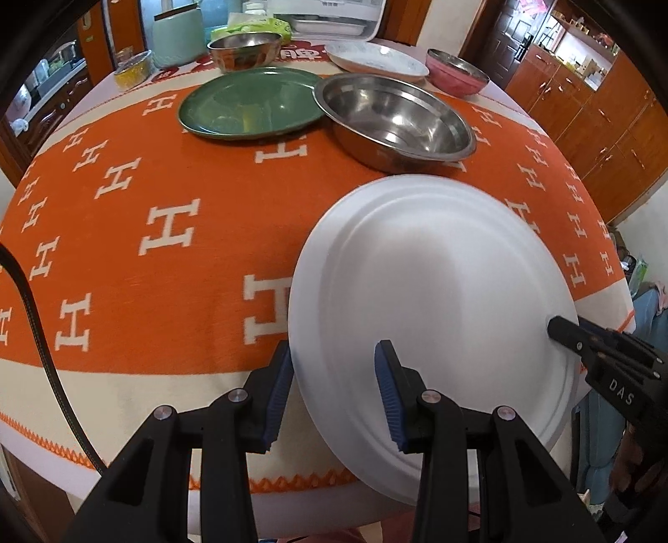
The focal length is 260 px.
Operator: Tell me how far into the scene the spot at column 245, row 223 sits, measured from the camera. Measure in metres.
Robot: Maybe 0.171 metres.
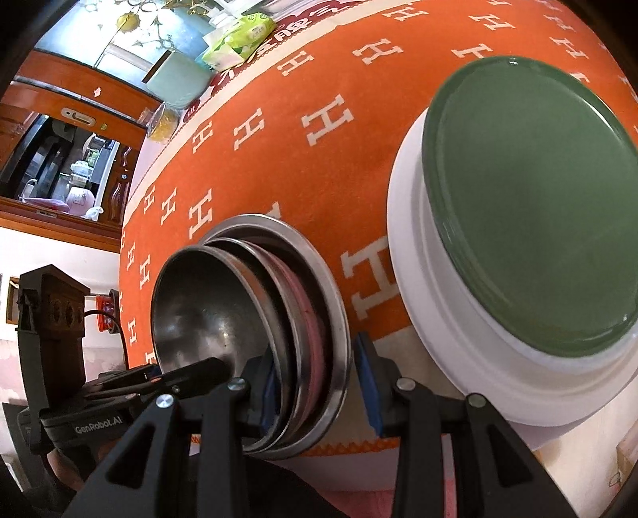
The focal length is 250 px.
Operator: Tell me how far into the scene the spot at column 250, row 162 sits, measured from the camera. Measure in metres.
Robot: Maybe 0.225 metres.
